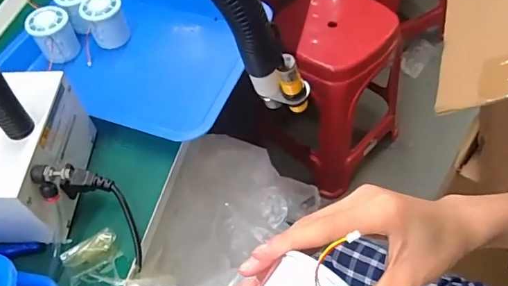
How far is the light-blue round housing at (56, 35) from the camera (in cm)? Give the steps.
Edges: (36, 9), (73, 60)
Physical size ~ 8.8 cm
Apparent size = sqrt((73 - 36)**2 + (60 - 9)**2) = 63 px
Focal length ~ 440 px
Depth = focal length * physical size / apparent size = 440 * 8.8 / 63 = 61.5 cm
